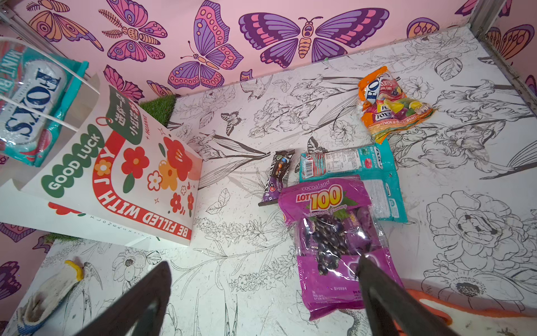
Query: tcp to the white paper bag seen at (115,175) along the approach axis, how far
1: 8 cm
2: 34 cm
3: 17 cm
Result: 3: 17 cm
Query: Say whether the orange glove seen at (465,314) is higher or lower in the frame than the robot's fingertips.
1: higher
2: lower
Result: 2: lower
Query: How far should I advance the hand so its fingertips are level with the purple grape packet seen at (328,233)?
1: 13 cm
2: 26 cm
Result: 1: 13 cm
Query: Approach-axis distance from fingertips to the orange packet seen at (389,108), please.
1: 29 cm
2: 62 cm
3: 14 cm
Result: 1: 29 cm
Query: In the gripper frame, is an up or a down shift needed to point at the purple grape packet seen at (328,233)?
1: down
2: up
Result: 1: down
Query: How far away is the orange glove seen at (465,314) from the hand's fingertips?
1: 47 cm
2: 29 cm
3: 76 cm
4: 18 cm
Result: 2: 29 cm
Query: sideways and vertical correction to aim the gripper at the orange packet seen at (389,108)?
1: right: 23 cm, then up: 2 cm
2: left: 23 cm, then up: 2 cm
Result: 1: right: 23 cm, then up: 2 cm
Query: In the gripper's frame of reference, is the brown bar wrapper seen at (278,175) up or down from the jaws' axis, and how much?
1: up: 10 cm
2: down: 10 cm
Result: 2: down: 10 cm
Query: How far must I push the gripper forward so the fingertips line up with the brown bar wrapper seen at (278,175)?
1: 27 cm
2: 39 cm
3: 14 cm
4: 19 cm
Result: 1: 27 cm
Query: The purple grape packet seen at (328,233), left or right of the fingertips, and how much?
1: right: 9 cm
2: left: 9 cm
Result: 1: right: 9 cm
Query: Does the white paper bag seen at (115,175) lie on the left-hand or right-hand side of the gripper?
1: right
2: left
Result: 2: left
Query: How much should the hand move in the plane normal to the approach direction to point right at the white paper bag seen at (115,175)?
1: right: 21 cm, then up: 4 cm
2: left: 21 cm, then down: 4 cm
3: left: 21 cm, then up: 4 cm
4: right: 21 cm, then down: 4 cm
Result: 2: left: 21 cm, then down: 4 cm
